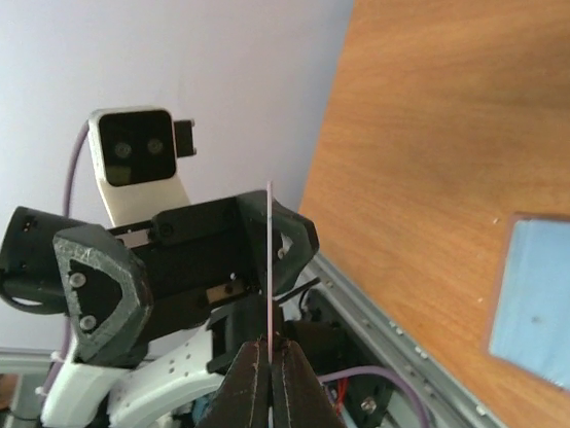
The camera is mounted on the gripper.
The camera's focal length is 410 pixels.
In this picture, how far from the camera is the spot at (423,406)? Answer: Approximately 34 cm.
How far does the spot at (456,71) lie from the point of view of this shot? Answer: It's roughly 38 cm from the lens.
Range to the spot at (176,187)? Answer: Estimated at 24 cm.
Please report the distance between the lens and the spot at (214,347). Answer: 41 cm from the camera.
Compute the depth of the spot at (402,41) in camera coordinates. Answer: Roughly 46 cm.
In this picture, how far from the camera is the spot at (82,2)? Answer: Depth: 54 cm.
distance camera the spot at (3,68) Answer: Its depth is about 53 cm.
